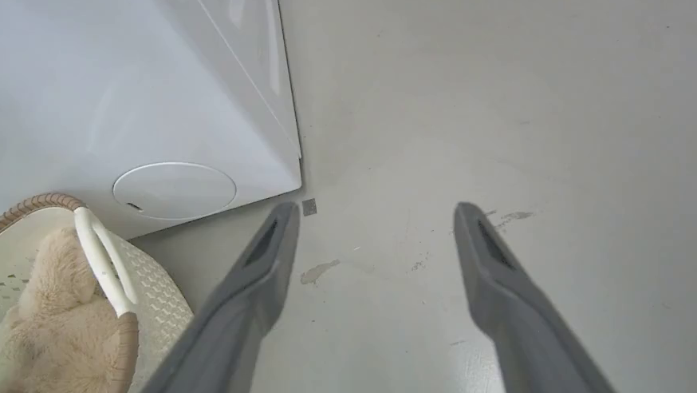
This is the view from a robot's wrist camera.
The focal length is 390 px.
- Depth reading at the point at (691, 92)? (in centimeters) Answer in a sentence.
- The z-distance from the camera to the point at (691, 92) is 41.2 cm.
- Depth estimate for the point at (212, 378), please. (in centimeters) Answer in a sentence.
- From where the picture was taken, the point at (212, 378) is about 6.3 cm away.
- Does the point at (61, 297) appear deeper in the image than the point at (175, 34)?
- Yes
